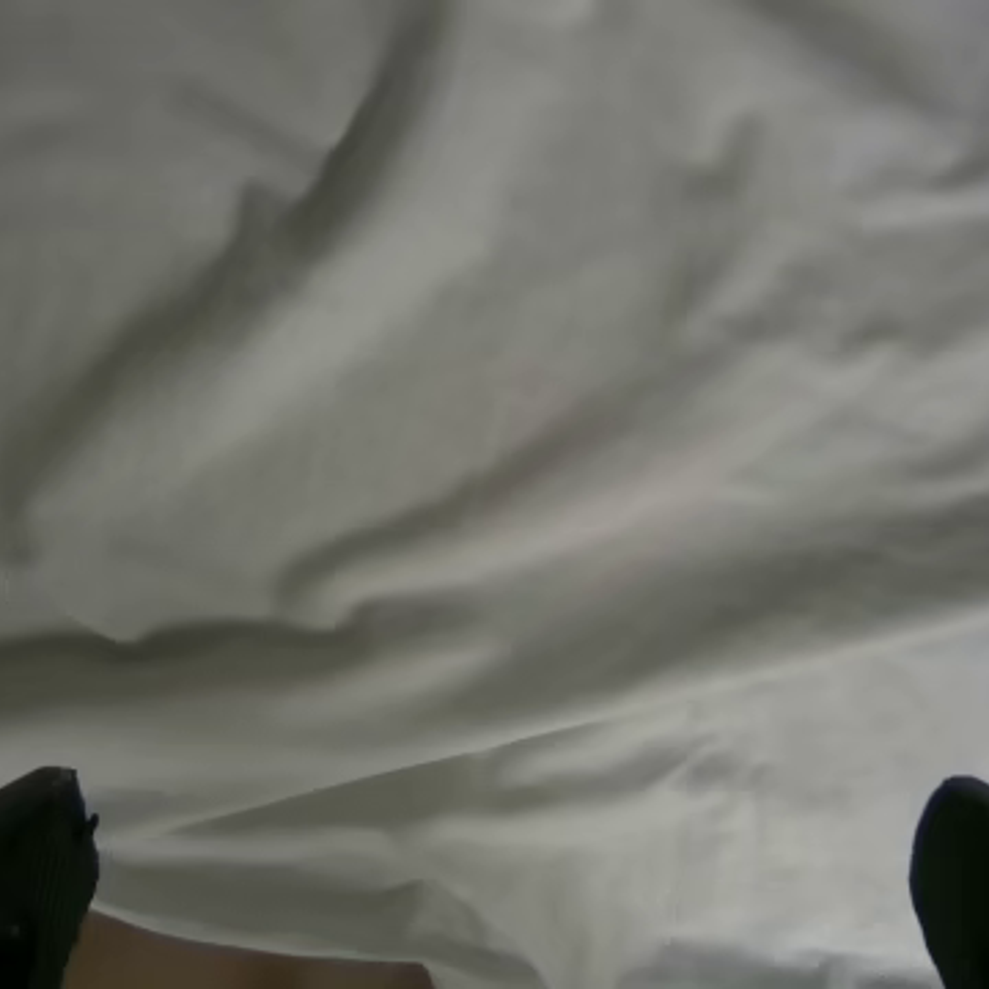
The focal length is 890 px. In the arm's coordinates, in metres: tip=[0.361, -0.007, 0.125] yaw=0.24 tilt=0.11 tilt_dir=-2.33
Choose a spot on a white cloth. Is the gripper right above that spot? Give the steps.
White cloth: at (526, 438)
Going straight down, the gripper lands at: (561, 372)
Gap right in the image ≈ -0.009 m
Gap up in the image ≈ -0.018 m
Image right, in the arm's axes = (cos(yaw), sin(yaw)) = (cos(0.24), sin(0.24)) = (0.971, 0.238)
Image up, in the arm's axes = (-sin(yaw), cos(yaw)) = (-0.238, 0.971)
Move = gap right · image right + gap up · image up = -0.009 · (0.971, 0.238) + (-0.018) · (-0.238, 0.971) = (-0.004, -0.020) m
New position = tip + move = (0.361, -0.007) + (-0.004, -0.020) = (0.357, -0.027) m
Distance to move = √((-0.004)² + (-0.020)²) = 0.02040 m
Lined up (within 0.02 m)? 0.02040 ≥ 0.02, so no
